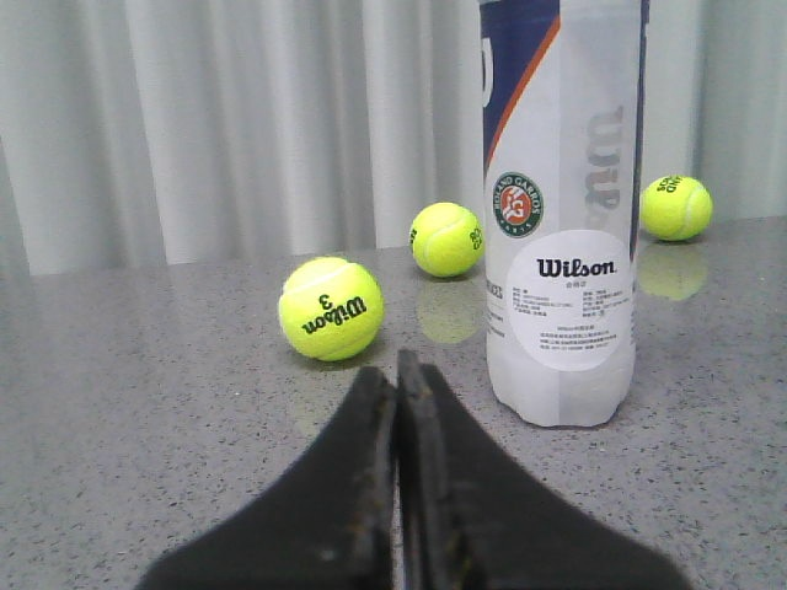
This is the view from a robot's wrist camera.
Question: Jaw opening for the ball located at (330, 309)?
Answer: 6.7 centimeters or so.

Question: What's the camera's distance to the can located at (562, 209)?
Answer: 26.8 centimeters or so.

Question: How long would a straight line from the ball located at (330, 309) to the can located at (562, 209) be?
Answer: It comes to 15.9 centimeters.

